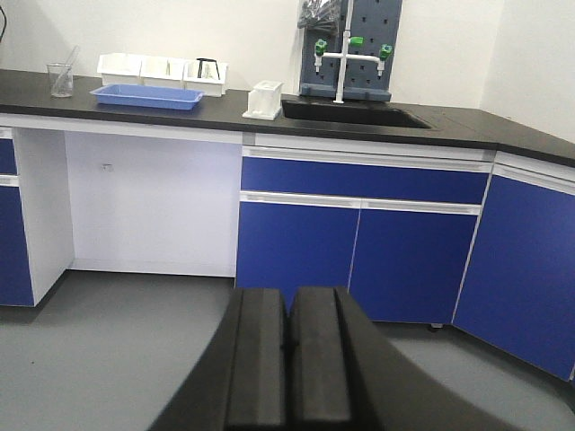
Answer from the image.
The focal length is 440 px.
| closer to viewer pixel [92, 155] vs pixel [520, 334] | pixel [520, 334] |
| closest to lens, pixel [108, 274] or pixel [464, 309] | pixel [464, 309] |
| nearer to lens (pixel [538, 373] / pixel [153, 58]) | pixel [538, 373] |
| camera range to pixel [378, 139] | 1.33 metres |
| pixel [92, 155]–pixel [464, 309] distance | 1.47 metres |
